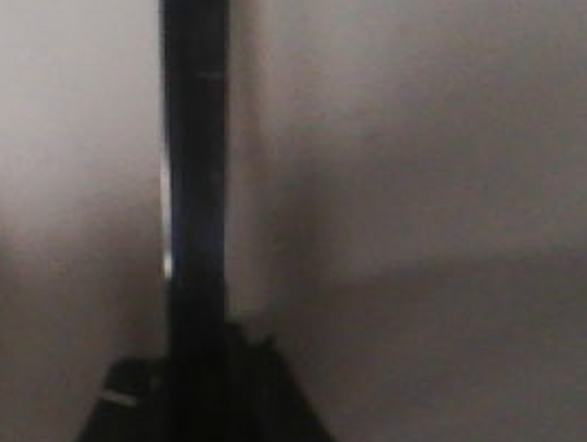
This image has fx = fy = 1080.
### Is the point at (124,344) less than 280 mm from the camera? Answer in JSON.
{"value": true}

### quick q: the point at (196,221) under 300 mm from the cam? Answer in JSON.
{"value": true}

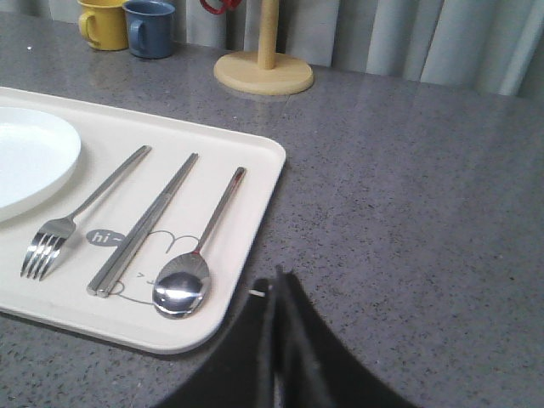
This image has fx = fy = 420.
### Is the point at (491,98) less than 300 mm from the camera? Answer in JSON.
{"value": false}

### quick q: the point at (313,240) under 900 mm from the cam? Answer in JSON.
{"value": true}

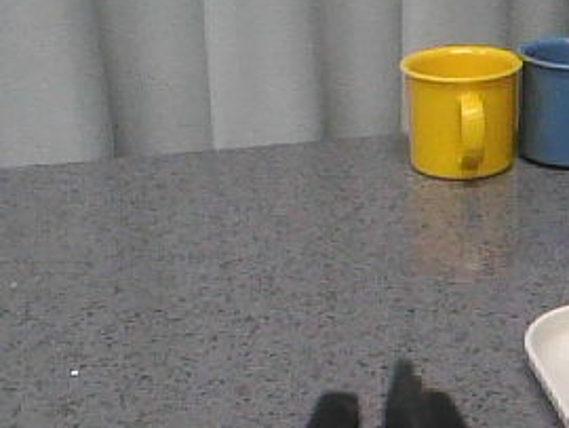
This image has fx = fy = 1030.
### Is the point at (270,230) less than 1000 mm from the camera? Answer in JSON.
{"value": true}

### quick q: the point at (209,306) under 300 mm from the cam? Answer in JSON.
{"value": false}

